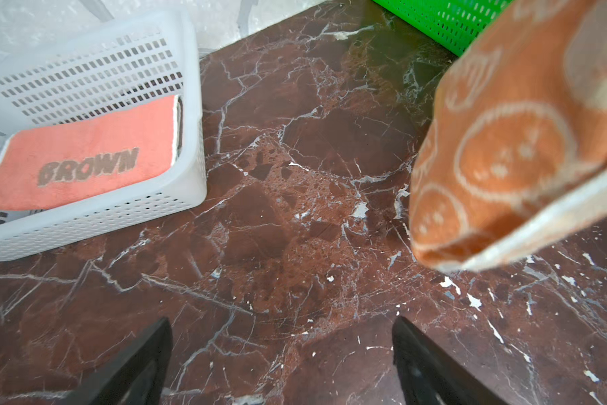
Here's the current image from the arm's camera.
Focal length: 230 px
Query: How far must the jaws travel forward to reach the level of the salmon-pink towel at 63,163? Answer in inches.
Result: approx. 9.9 inches
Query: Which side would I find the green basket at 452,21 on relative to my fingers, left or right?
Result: right
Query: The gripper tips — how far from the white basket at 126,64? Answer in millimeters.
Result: approx. 398 millimeters
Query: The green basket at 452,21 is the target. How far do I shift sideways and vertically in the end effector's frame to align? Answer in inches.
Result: right 8.7 inches, then up 5.9 inches
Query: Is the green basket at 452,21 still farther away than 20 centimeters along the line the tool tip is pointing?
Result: yes
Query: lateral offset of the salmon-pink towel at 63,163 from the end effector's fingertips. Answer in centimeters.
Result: left 30.5 centimeters
